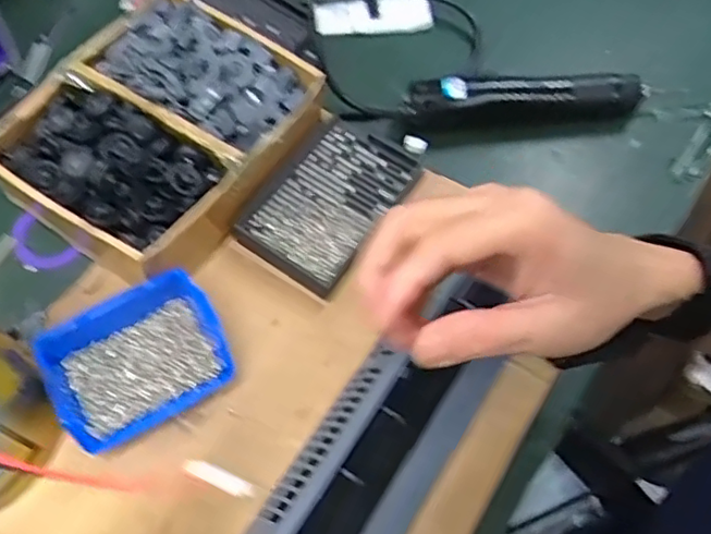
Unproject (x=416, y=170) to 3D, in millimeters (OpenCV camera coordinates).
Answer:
(49, -78, 542)

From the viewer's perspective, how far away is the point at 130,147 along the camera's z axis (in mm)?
454

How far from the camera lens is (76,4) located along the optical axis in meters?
0.625

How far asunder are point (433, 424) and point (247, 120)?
0.252 meters

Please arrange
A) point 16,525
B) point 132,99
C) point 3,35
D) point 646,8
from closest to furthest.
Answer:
point 16,525, point 132,99, point 3,35, point 646,8

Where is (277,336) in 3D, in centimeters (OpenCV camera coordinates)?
(-5.8, 5.1, 48.6)

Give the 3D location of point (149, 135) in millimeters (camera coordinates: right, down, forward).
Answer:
(-149, -95, 474)

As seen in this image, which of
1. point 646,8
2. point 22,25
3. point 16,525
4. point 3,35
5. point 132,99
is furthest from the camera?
point 646,8

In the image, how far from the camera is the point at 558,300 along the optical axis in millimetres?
286

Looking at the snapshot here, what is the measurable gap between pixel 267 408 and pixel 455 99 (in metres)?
0.295

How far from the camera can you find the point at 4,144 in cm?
47.5

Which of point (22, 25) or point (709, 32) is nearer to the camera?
point (22, 25)

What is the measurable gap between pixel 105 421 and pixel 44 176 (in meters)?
0.173

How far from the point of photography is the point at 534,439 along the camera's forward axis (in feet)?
1.484

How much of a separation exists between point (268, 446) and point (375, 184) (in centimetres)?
21.7

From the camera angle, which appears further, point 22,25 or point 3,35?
point 22,25

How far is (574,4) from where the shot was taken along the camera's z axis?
935 millimetres

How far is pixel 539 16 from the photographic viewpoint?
97.9 centimetres

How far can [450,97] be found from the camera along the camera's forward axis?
1.836ft

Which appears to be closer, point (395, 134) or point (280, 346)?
point (280, 346)

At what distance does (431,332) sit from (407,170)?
28.0cm

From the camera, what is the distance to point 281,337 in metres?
0.485

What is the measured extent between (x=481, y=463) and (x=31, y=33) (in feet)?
1.813
